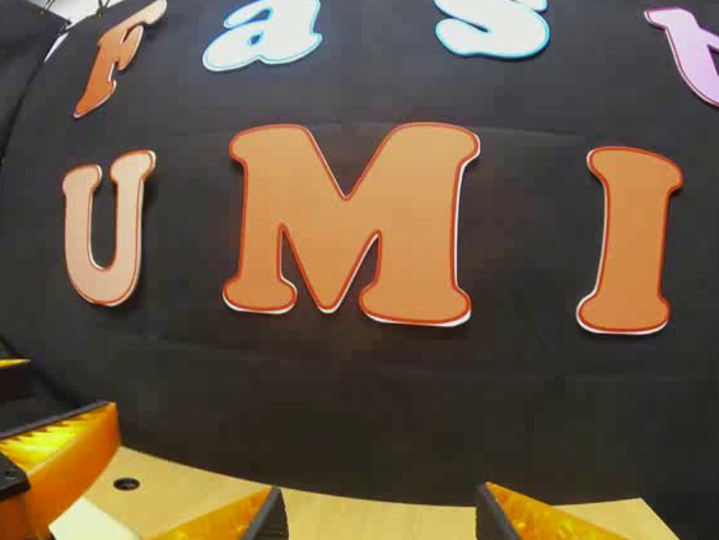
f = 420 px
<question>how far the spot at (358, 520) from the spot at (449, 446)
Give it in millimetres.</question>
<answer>203 millimetres</answer>
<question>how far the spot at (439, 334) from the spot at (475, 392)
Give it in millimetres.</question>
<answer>108 millimetres</answer>
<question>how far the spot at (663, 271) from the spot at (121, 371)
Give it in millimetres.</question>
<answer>909 millimetres</answer>
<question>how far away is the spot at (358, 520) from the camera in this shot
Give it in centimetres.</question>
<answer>53.3 centimetres</answer>
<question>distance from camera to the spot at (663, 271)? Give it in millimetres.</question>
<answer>458 millimetres</answer>
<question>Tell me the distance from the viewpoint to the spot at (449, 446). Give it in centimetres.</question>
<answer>54.1 centimetres</answer>
